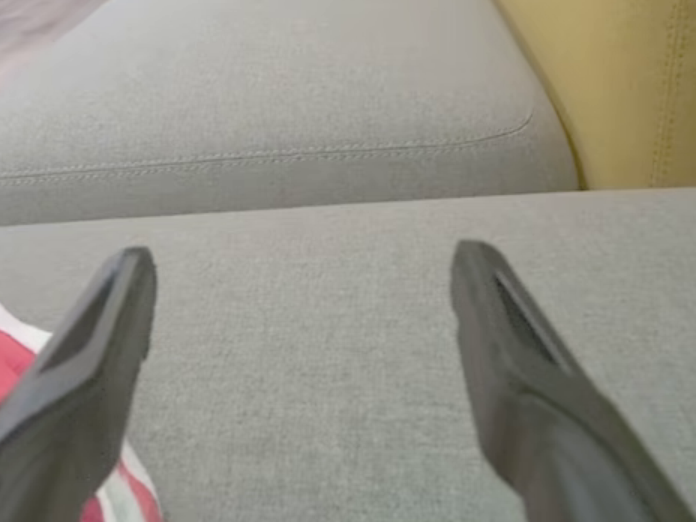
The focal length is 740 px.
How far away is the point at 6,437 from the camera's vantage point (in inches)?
2.91

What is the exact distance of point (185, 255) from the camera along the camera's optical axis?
354mm

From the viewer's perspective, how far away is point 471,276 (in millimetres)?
101

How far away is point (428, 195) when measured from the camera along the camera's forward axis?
21.58 inches

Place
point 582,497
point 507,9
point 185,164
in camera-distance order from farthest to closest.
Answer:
point 507,9 > point 185,164 > point 582,497

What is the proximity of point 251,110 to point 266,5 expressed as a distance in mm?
283

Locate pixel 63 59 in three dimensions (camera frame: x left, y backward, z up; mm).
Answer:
(292, -725, 207)

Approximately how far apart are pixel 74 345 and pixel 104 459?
1.4cm

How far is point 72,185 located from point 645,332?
441 mm

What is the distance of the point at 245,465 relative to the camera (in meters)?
0.23

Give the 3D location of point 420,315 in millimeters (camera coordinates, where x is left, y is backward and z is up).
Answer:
(-27, -289, -21)

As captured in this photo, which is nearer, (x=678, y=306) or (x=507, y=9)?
(x=678, y=306)

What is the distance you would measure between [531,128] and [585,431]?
52.1cm

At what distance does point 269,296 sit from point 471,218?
0.12 meters

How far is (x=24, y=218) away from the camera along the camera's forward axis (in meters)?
0.56

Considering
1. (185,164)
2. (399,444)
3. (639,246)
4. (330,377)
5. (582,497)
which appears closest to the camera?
(582,497)

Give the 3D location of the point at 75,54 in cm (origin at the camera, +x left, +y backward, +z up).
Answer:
(28.4, -73.7, 21.5)

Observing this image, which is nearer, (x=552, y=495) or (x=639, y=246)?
(x=552, y=495)

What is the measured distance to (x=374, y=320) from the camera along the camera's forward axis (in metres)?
0.29

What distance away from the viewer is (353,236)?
357mm

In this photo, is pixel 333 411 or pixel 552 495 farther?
pixel 333 411

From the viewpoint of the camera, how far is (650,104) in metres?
0.49
